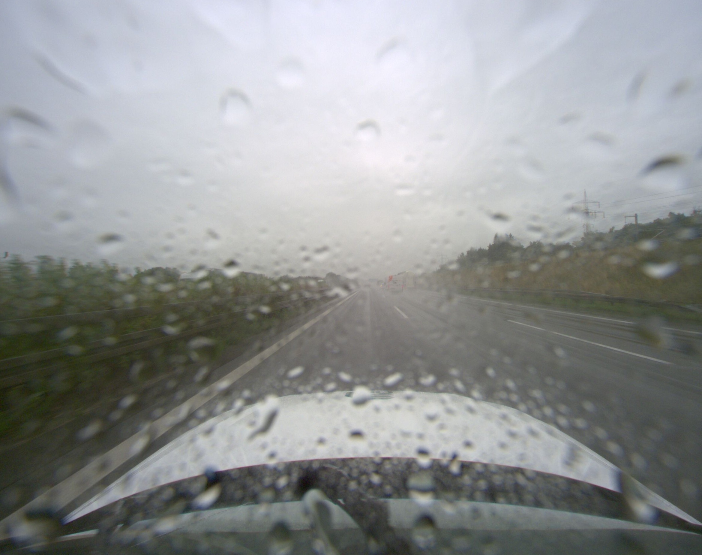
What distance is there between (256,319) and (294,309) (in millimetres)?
4637

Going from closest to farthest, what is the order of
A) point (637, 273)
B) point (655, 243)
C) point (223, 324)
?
point (223, 324)
point (637, 273)
point (655, 243)

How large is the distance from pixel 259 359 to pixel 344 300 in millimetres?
19744

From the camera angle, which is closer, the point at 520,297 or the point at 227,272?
the point at 227,272

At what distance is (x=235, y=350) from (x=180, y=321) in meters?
1.65

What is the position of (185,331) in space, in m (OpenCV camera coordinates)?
(-3.52, 1.14, 6.37)

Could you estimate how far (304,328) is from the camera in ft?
32.1

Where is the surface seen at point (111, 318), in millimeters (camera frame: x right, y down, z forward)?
(-3926, 674, 4966)

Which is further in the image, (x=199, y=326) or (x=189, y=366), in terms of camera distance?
(x=199, y=326)

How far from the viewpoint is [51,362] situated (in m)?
3.83

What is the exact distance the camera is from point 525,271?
34.7m

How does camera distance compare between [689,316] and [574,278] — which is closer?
[689,316]

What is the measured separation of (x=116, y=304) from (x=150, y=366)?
121cm

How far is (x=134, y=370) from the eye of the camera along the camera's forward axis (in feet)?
16.5

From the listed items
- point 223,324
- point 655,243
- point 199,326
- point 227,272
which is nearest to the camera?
point 199,326

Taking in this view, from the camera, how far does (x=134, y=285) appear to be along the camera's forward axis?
18.0 ft

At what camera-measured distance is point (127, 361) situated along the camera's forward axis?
4.85m

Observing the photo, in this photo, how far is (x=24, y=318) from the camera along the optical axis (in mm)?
3938

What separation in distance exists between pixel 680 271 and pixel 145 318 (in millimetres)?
25590

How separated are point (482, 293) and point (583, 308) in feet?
48.7

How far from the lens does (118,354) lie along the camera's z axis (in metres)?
4.79

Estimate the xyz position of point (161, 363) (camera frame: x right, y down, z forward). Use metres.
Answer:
(-3.46, 1.56, 5.47)

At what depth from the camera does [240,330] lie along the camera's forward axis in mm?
8503
